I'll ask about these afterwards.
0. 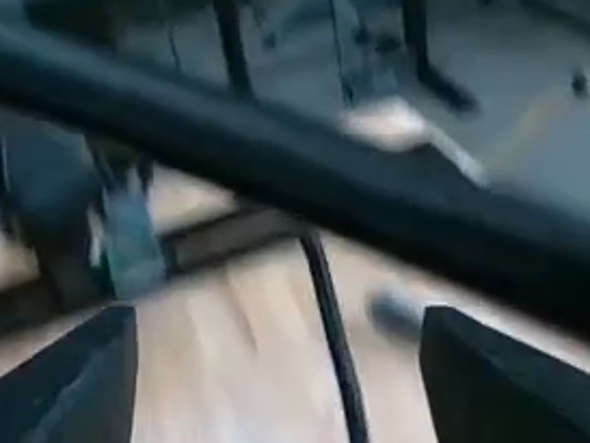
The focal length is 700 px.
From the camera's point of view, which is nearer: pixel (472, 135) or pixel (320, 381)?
Pixel (320, 381) is nearer the lens.
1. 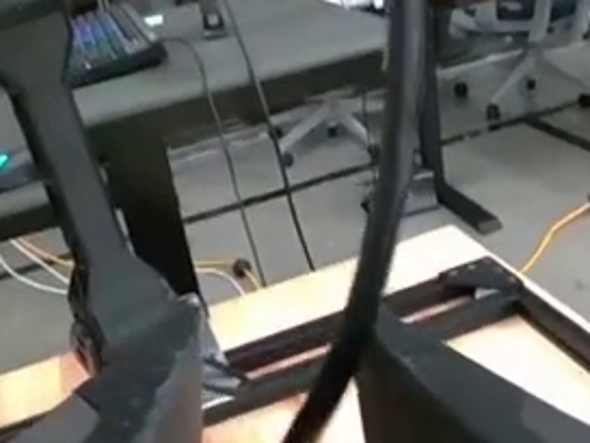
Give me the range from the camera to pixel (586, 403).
0.585 metres, roughly.
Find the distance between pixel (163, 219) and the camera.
It's about 0.892 metres away.
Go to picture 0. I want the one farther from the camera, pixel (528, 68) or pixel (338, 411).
Pixel (528, 68), I'd say.
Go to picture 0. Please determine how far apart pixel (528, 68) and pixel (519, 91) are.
Approximately 0.170 metres.
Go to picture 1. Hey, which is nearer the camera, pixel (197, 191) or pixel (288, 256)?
Pixel (288, 256), by the look of it.
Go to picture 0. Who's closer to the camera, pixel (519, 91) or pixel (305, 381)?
Pixel (305, 381), I think.
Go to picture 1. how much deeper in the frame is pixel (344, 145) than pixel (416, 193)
About 0.637 metres further away.
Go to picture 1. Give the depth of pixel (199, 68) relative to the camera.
That's 0.899 metres.
